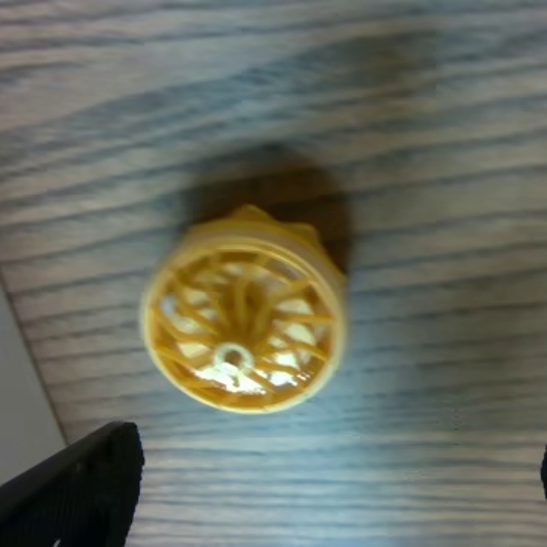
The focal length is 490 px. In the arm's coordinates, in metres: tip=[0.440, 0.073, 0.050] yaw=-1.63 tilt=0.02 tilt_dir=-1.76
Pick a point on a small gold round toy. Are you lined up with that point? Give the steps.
Small gold round toy: at (245, 331)
Going straight down, the gripper lands at: (332, 358)
Gap right in the picture ≈ -0.020 m
Gap up in the picture ≈ 0.012 m
Picture right, in the arm's axes = (cos(yaw), sin(yaw)) = (cos(-1.63), sin(-1.63)) = (-0.059, -0.998)
Picture up, in the arm's axes = (-sin(yaw), cos(yaw)) = (0.998, -0.059)
Move = gap right * picture right + gap up * picture up = -0.020 * (-0.059, -0.998) + 0.012 * (0.998, -0.059) = (0.013, 0.019) m
Goal = tip + move = (0.440, 0.073) + (0.013, 0.019) = (0.453, 0.092) m
Length of the move = sqrt(0.013^2 + 0.019^2) = 0.023 m
Lined up (within 0.02 m)? 0.023 >= 0.02, so no
